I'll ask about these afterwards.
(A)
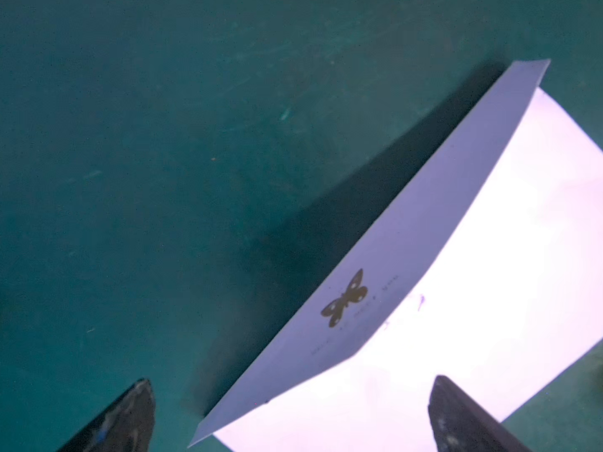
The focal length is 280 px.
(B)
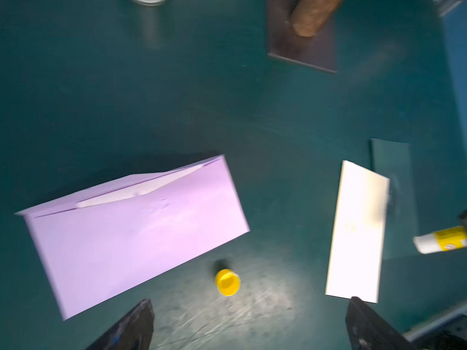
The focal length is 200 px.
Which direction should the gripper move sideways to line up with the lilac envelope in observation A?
right
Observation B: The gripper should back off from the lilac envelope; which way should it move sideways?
right
